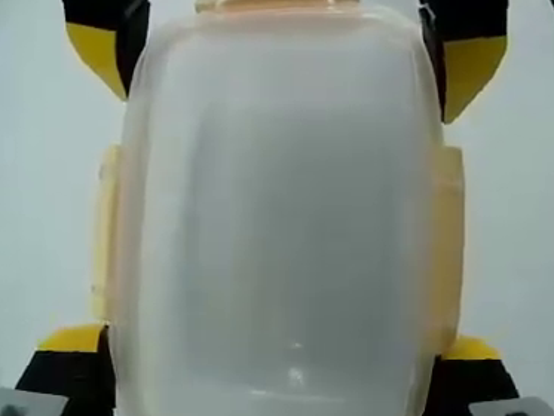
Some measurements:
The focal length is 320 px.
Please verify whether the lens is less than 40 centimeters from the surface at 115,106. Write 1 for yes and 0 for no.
1

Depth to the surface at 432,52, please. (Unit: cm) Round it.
about 7 centimeters

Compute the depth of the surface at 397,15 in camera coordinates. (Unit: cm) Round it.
about 16 centimeters

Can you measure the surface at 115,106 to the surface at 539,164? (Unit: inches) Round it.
about 11 inches

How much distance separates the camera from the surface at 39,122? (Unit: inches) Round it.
about 8 inches

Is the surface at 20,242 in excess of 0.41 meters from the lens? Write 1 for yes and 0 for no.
0

